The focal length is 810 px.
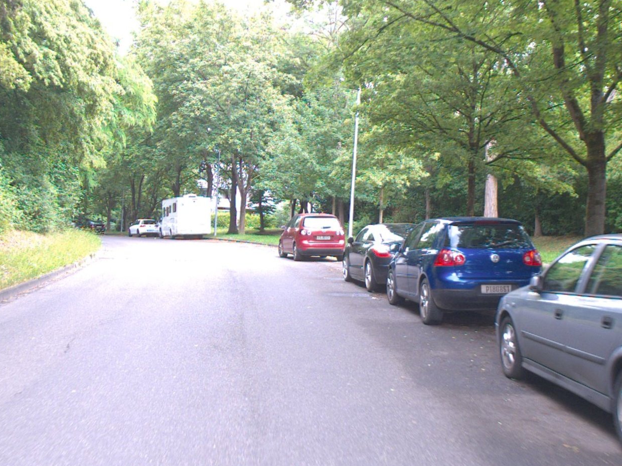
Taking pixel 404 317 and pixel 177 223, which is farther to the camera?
pixel 177 223

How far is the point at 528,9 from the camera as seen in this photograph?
404 inches

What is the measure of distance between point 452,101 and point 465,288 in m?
10.8

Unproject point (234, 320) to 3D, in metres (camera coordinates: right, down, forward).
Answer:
(-1.13, 1.23, 11.95)

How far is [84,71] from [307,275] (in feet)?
31.3

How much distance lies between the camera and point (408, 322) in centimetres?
1182

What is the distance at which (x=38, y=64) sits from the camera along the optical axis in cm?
2290

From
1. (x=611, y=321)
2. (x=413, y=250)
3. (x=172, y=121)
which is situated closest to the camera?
(x=611, y=321)

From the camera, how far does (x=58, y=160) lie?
31.6 m

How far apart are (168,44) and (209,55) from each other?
30.4 feet

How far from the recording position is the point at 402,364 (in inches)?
335

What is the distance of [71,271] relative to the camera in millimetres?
20790

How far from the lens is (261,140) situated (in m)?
56.7

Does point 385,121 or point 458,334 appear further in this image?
point 385,121

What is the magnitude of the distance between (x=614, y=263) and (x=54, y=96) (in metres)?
24.7

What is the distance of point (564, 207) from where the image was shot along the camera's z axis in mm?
38090

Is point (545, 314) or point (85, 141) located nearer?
point (545, 314)

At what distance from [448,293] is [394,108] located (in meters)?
11.7

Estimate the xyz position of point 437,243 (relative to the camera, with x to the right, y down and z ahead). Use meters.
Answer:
(1.80, 0.15, 11.56)

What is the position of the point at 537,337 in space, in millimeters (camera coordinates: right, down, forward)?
(2006, 879, 7167)

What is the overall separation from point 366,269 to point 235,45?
4493 cm

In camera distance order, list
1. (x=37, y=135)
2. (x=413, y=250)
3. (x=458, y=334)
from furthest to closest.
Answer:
1. (x=37, y=135)
2. (x=413, y=250)
3. (x=458, y=334)

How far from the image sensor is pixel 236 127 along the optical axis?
50166 mm
